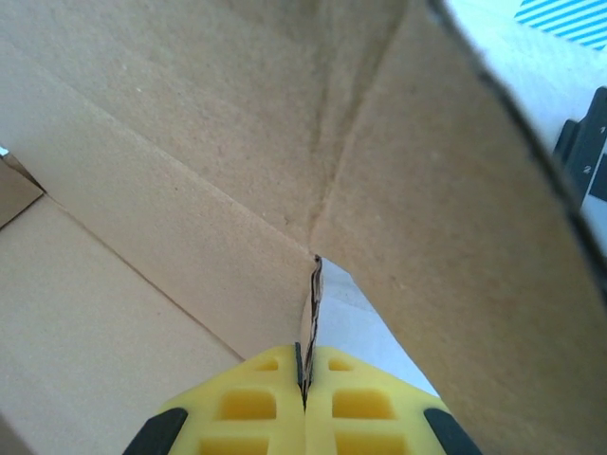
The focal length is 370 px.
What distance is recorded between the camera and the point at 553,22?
1.187 ft

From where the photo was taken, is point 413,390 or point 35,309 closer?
point 413,390

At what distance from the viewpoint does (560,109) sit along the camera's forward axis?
33.4 centimetres

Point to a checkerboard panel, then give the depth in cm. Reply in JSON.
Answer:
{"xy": [580, 152], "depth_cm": 27.0}

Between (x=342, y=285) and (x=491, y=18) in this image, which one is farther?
(x=491, y=18)

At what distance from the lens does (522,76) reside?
0.350 meters

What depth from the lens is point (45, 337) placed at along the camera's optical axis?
274 mm

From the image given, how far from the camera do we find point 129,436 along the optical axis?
24.7 centimetres

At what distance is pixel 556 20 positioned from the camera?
35.9 centimetres

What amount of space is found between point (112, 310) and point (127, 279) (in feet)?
0.083

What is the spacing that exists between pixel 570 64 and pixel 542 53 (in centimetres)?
2.8

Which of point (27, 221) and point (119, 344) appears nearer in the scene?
point (119, 344)

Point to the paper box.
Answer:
(228, 142)

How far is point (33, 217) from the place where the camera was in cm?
31.4

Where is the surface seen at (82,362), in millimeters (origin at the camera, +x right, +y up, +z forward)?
(-157, -97, 266)

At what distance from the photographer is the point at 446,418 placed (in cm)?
6.0

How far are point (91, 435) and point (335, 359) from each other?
9.72 inches

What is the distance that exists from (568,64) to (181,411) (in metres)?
0.444

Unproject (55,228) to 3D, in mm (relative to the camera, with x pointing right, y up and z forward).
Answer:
(-203, 0, 309)
